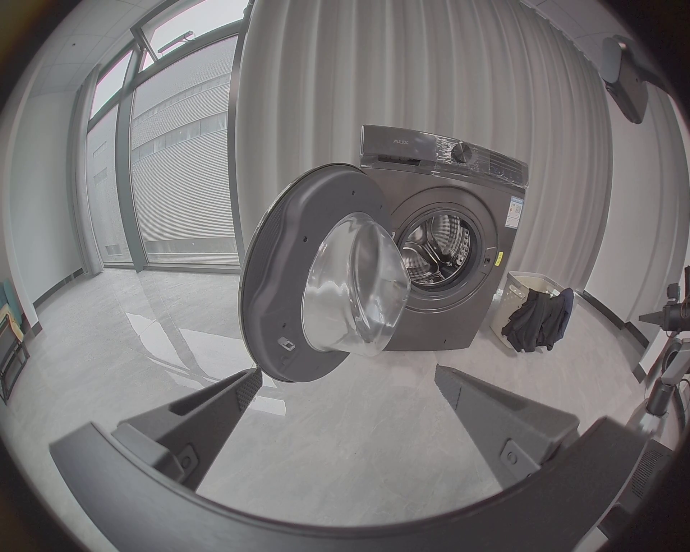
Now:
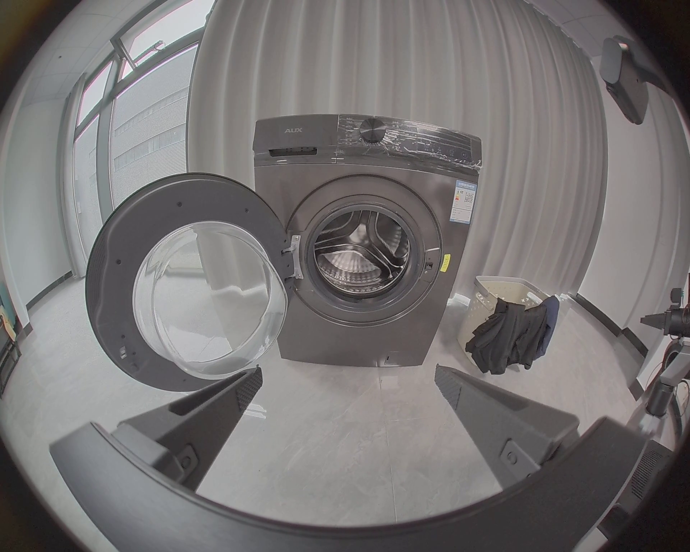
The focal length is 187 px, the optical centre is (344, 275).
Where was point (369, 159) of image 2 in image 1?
[457, 175]
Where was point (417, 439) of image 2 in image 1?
hidden
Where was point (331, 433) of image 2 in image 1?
[410, 408]
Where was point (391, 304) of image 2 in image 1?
[456, 293]
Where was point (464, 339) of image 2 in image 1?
[498, 325]
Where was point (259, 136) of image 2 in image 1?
[369, 142]
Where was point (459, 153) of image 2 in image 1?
[515, 176]
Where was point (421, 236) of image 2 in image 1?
[484, 237]
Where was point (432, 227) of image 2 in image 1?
[492, 230]
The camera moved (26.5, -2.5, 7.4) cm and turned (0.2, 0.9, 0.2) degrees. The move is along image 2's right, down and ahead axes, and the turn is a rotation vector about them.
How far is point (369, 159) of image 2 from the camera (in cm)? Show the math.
In image 1: (457, 175)
Lens distortion: too large to triangulate
Depth: about 38.9 cm
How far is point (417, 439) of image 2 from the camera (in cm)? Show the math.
In image 1: hidden, so can't triangulate
Depth: about 44.7 cm
